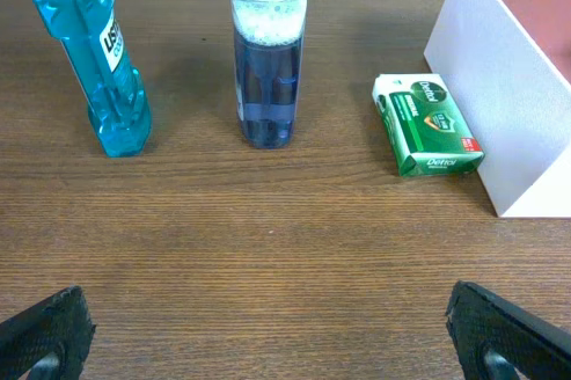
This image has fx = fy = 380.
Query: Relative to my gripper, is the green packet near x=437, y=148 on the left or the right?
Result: right
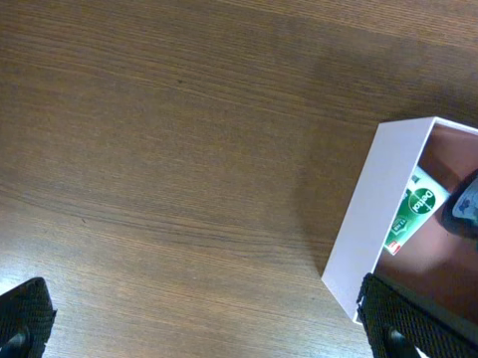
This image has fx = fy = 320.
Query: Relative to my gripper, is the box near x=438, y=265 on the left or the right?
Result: right
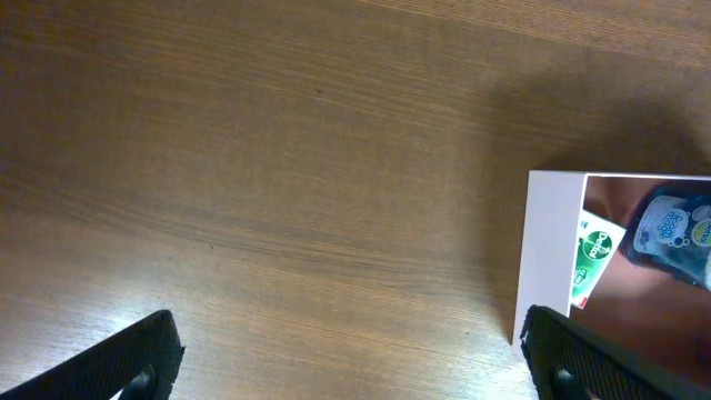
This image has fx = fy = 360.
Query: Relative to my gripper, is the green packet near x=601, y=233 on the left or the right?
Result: right
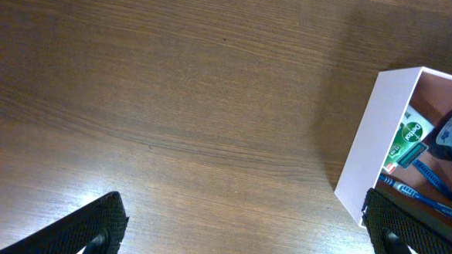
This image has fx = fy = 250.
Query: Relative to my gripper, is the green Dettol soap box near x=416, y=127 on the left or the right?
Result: right
